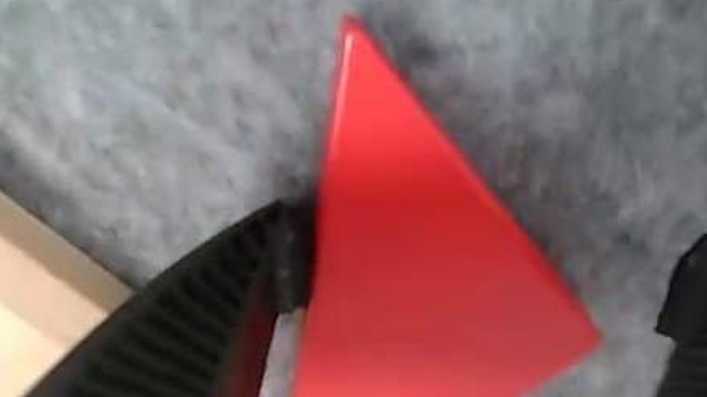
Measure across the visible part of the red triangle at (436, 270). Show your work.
Actual size ≈ 4.1 cm
Edges: (316, 255), (566, 287)
Size in pixels = √((566 - 316)² + (287 - 255)²) = 252 px
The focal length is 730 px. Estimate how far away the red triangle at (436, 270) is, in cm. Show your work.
Distance = focal length × actual size / size in pixels = 730 × 4.1 / 252 = 11.9 cm
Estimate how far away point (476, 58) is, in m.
0.112
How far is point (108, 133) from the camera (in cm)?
11.2
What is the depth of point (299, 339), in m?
0.123
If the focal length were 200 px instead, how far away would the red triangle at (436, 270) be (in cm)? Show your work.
Distance = focal length × actual size / size in pixels = 200 × 4.1 / 252 = 3.3 cm
